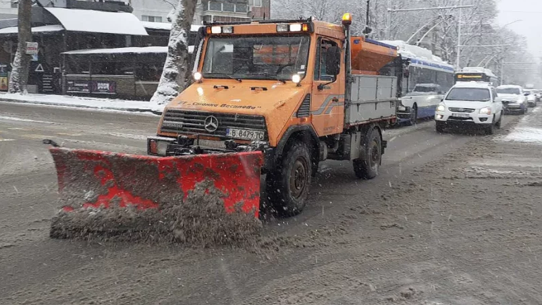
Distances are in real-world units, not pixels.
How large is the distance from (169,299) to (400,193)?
522 centimetres

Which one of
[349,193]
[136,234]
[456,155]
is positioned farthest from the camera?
[456,155]

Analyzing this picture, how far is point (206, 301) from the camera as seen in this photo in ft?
14.0

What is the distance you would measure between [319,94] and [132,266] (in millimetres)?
3648

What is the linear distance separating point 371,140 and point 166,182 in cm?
499

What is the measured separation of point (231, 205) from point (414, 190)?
423cm

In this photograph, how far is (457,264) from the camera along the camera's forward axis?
17.4 ft

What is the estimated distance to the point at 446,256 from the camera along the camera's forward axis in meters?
5.55

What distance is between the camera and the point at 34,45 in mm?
31126

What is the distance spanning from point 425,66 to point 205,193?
2045cm

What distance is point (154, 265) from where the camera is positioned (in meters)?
4.99

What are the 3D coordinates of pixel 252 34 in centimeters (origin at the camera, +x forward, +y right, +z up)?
(759, -25, 164)

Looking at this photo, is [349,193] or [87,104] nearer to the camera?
[349,193]

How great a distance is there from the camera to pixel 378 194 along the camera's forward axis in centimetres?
850

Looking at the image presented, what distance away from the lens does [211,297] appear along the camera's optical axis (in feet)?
14.3

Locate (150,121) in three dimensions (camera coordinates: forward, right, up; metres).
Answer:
(20.33, -4.49, 1.15)

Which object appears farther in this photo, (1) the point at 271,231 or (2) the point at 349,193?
(2) the point at 349,193

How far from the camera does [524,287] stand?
4755 mm

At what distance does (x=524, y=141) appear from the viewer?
55.0 feet

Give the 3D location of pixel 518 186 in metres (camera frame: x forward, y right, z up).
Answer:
(9.38, 4.25, -0.59)

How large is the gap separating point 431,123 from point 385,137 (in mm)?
7891

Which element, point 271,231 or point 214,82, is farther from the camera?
point 214,82

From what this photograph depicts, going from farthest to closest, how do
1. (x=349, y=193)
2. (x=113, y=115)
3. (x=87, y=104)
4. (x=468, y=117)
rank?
(x=87, y=104) > (x=113, y=115) > (x=468, y=117) > (x=349, y=193)
